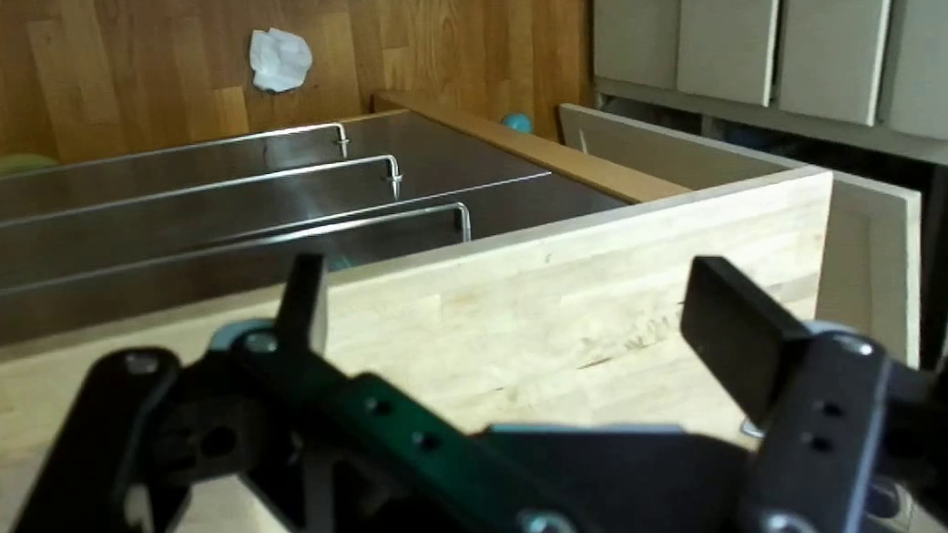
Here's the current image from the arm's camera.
* **the white cabinet at (727, 14) compared to the wooden table at (483, 352), nearer:** The wooden table.
* **the crumpled white scrap at (279, 62) grasp width:** 12 cm.
* **front-most of the drawers at (181, 287), the crumpled white scrap at (279, 62):** The drawers.
